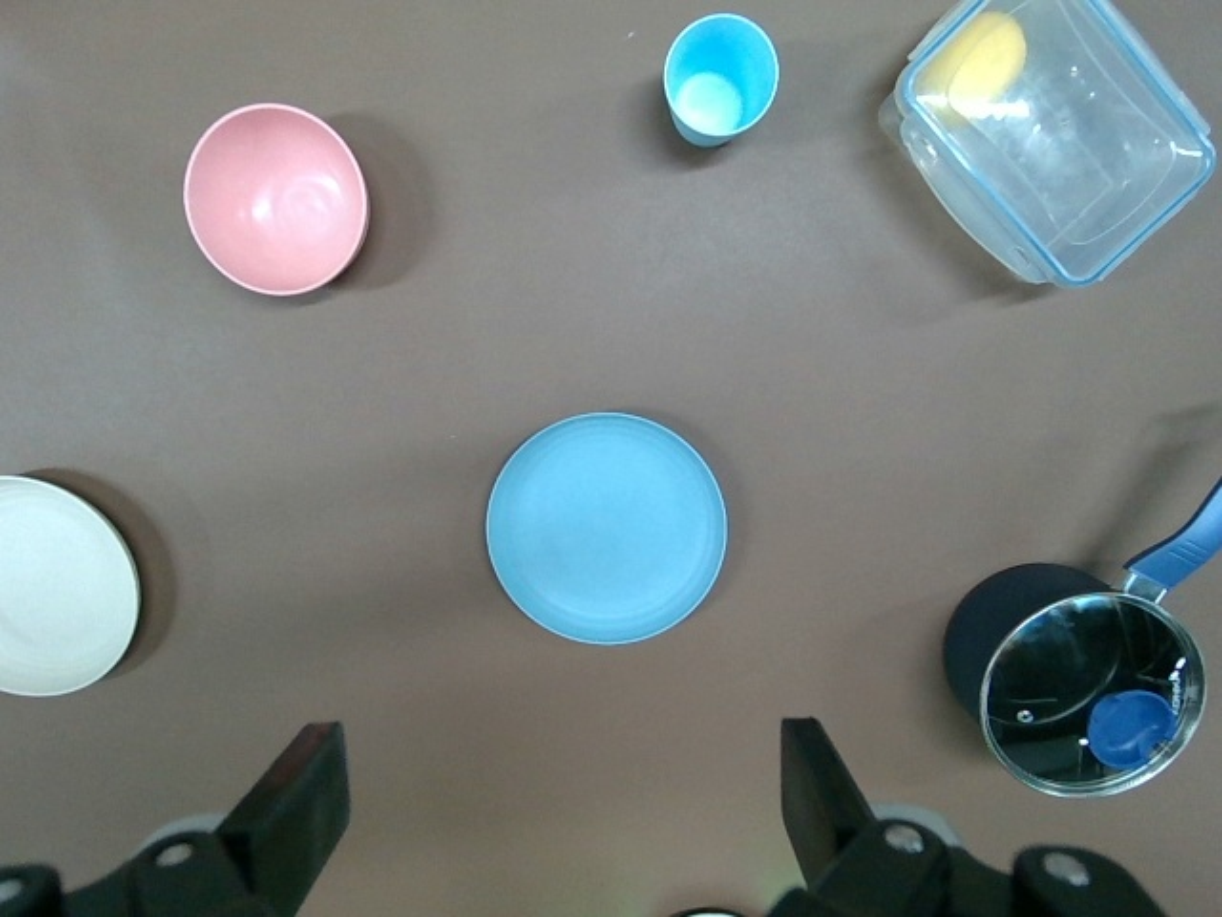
(1) If the robot picked up the light blue plate @ x=604, y=528, would it need to carry it left or right to reach the beige plate @ x=58, y=585?
Solution: left
(2) Do you think the light blue plate @ x=604, y=528 is narrow enough for the gripper fingers if they open to 9.5 centimetres? True or false?
Solution: false
